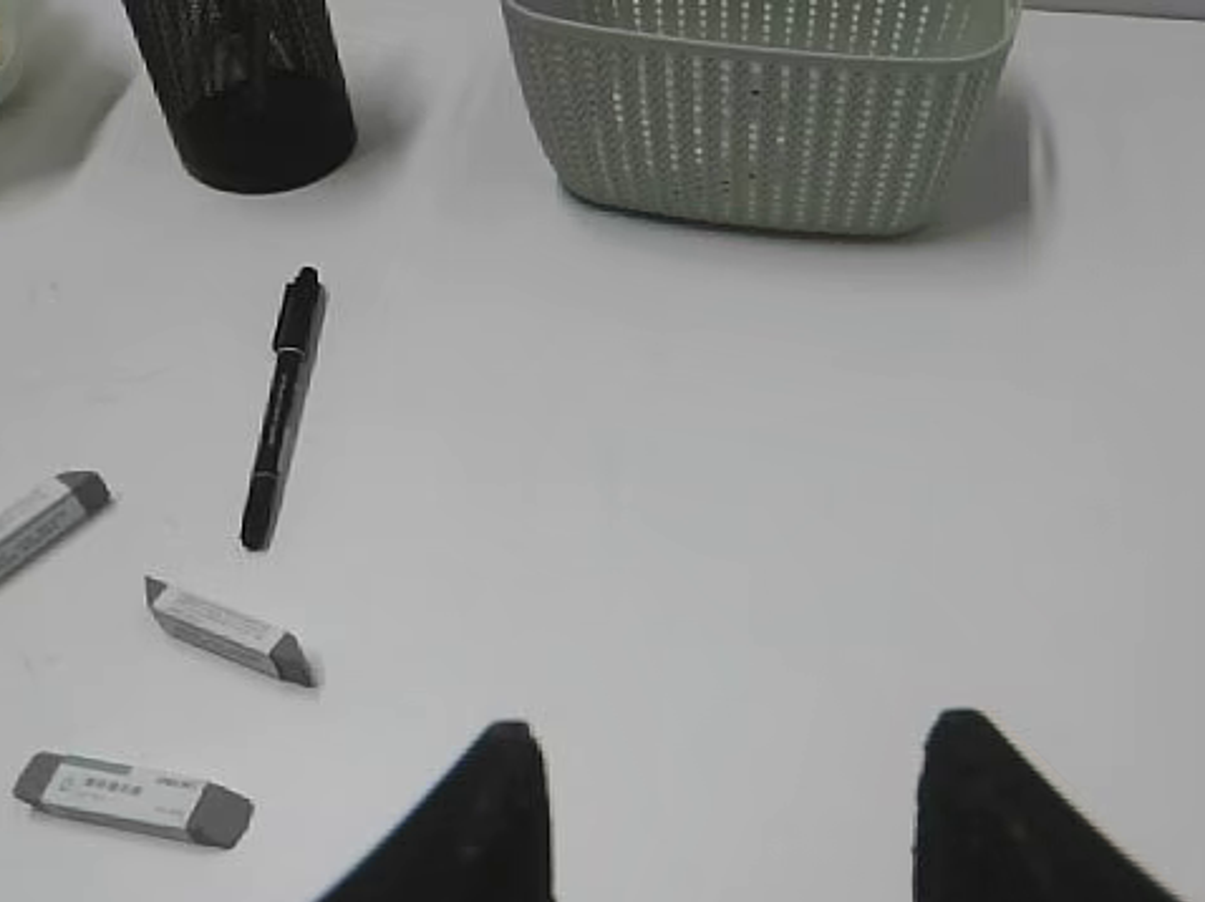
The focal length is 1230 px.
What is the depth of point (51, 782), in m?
0.349
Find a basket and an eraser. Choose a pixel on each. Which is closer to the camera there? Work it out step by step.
Basket: pixel (785, 114), depth ≈ 46.8 cm
Eraser: pixel (74, 787), depth ≈ 34.8 cm
Comparison: 34.8 < 46.8
Answer: eraser
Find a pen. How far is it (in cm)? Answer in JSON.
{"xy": [298, 321], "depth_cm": 47.1}
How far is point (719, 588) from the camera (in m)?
0.410
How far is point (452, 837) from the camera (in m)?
0.093
